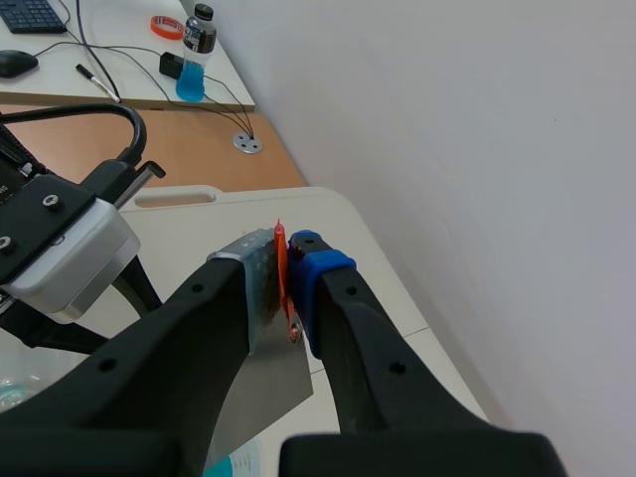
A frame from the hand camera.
**Question:** Which side edge, left or right, could the blue liquid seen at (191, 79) reach only after the longer sideways trip?
**Answer:** Right.

**Question:** Facing the lens head-on, would the bottle seen at (200, 35) be off to your right or left?
**Answer:** Right.

